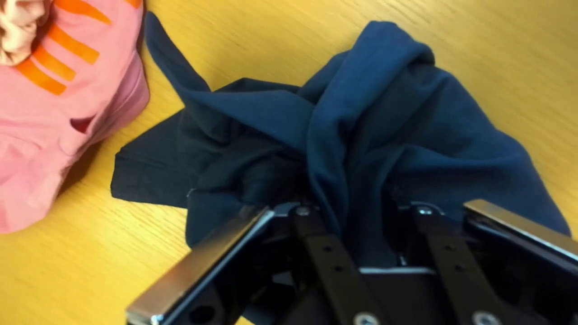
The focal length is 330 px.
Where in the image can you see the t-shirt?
(361, 121)

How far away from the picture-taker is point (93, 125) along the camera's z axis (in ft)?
0.681

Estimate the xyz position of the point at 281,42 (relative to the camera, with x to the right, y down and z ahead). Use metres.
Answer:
(-0.005, -0.076, 0.207)

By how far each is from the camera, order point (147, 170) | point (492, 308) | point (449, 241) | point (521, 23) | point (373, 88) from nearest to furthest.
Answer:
1. point (492, 308)
2. point (449, 241)
3. point (373, 88)
4. point (521, 23)
5. point (147, 170)

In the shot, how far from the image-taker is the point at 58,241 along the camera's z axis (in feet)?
0.839

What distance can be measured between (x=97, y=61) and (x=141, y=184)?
85mm

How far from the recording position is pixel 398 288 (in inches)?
3.48

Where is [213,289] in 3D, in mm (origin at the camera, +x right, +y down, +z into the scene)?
(-20, 34, 89)

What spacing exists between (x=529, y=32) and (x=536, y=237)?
142 mm

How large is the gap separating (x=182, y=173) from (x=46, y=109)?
103mm

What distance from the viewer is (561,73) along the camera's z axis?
191 millimetres

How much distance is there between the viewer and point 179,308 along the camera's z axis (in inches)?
3.12

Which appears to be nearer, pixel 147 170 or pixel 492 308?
pixel 492 308

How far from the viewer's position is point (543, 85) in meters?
0.193

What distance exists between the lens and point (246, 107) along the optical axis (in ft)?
0.509

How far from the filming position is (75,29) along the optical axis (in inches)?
8.27

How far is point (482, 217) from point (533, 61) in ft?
0.421

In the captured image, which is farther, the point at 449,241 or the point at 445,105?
the point at 445,105
